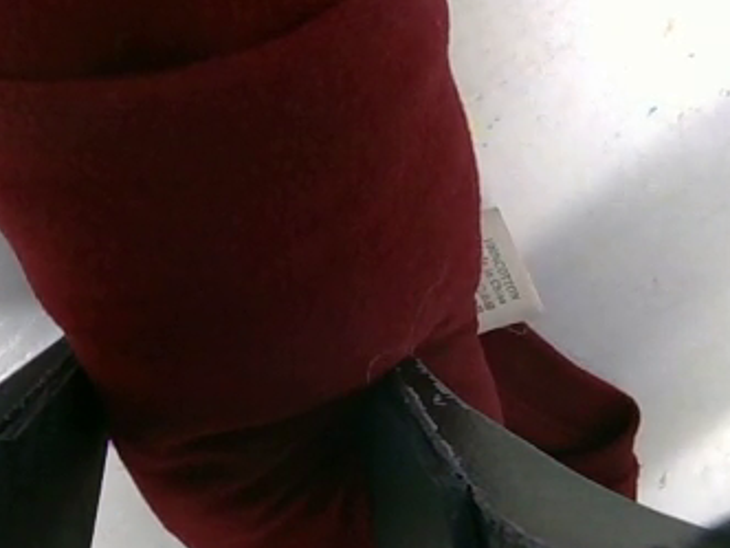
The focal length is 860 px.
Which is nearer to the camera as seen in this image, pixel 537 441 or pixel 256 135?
pixel 256 135

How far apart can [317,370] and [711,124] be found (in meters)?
0.131

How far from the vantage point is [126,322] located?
110mm

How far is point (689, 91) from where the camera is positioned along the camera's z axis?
0.200 metres

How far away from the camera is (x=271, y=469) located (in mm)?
130

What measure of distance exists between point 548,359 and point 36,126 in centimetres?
15.1

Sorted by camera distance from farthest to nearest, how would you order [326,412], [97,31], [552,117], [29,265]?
1. [552,117]
2. [326,412]
3. [29,265]
4. [97,31]

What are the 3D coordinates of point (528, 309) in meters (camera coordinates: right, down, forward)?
(0.034, 0.007, 0.186)

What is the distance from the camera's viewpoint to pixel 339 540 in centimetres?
14.2

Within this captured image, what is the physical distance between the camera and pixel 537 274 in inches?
8.18

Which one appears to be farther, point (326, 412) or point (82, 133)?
point (326, 412)

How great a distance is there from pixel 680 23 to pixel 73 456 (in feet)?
0.496

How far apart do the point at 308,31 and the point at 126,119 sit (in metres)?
0.023

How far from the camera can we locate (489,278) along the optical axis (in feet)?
0.607

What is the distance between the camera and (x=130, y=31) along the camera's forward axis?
0.295 ft

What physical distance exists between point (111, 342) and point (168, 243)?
0.018 m

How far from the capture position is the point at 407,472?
99 millimetres

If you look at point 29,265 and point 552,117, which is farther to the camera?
point 552,117

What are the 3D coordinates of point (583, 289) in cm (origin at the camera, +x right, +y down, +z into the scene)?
(5.3, 0.4, 21.8)

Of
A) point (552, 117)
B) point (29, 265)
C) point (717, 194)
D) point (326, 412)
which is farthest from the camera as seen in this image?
point (717, 194)

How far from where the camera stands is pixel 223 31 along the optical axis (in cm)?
9.4

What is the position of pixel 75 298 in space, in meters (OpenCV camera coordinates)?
(-0.038, 0.003, 0.109)

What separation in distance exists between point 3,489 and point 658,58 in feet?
0.526
